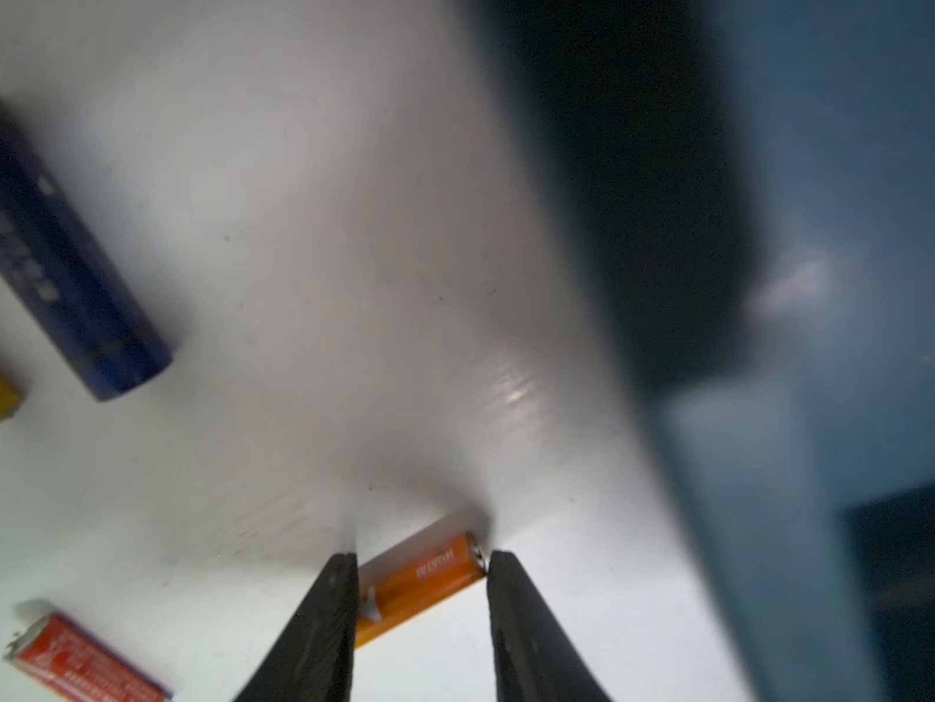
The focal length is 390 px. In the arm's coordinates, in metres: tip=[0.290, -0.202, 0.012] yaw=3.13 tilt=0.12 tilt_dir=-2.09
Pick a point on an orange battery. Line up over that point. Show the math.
Orange battery: pixel (417, 581)
Where the gripper would land: (428, 569)
Offset right in the image ≈ -0.002 m
Offset up in the image ≈ -0.003 m
Image right, in the arm's axes = (cos(yaw), sin(yaw)) = (cos(3.13), sin(3.13)) = (-1.000, 0.012)
Image up, in the arm's axes = (-sin(yaw), cos(yaw)) = (-0.012, -1.000)
Move = offset right × image right + offset up × image up = -0.002 × (-1.000, 0.012) + (-0.003) × (-0.012, -1.000) = (0.002, 0.003) m
Goal = tip + move = (0.290, -0.202) + (0.002, 0.003) = (0.292, -0.199) m
Length of the move = √(0.002² + 0.003²) = 0.004 m
Lined up before moving (within 0.02 m)? 0.004 < 0.02, so yes
